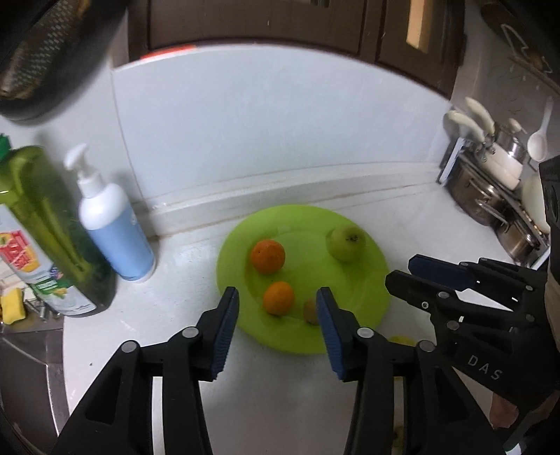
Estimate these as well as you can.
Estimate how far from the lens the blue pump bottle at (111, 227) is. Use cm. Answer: That's 16.5 cm.
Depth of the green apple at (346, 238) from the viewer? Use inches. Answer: 10.0 in from the camera.
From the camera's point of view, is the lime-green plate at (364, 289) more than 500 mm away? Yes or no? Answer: no
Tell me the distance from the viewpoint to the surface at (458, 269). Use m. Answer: Roughly 0.113 m.
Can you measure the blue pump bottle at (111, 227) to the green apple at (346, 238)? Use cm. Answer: 26.3 cm or so.
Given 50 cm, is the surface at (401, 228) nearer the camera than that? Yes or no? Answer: yes
